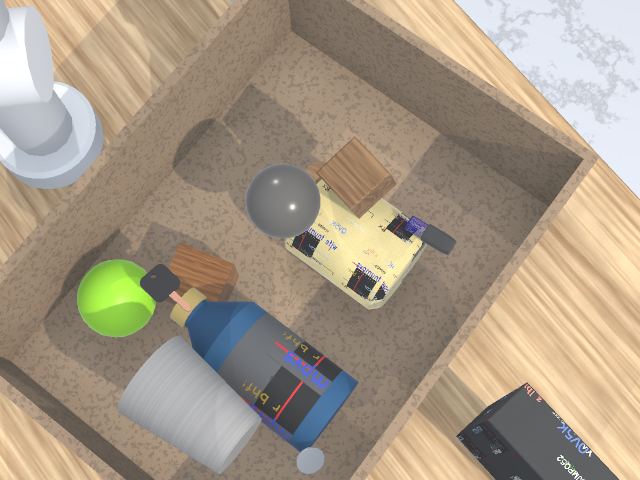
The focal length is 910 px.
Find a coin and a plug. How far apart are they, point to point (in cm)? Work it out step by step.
Coin: pixel (310, 460), depth ≈ 67.2 cm
Plug: pixel (431, 235), depth ≈ 69.9 cm
Offset across the image ≈ 18.9 cm
Depth offset = 69.9 - 67.2 = 2.7 cm
Distance = √(offset across the image² + depth offset²) = √(18.9² + 2.7²) = 19.1 cm
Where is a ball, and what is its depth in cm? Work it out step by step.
Location: (283, 201)
Edge pixels: (249, 184), (315, 217)
Size in the image = √((315 - 249)² + (217 - 184)²) = 74 px
Actual size ≈ 5.5 cm
Distance from the camera = focal length · actual size / size in the image = 910 · 5.5 / 74 = 67.6 cm
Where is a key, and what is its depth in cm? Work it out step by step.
Location: (163, 285)
Edge pixels: (159, 301), (179, 280)
Size in the image = √((179 - 159)² + (301 - 280)²) = 29 px
Actual size ≈ 2.2 cm
Distance from the camera = focal length · actual size / size in the image = 910 · 2.2 / 29 = 69.0 cm
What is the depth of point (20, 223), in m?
0.801
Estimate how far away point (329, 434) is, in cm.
74.4
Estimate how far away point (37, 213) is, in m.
0.803
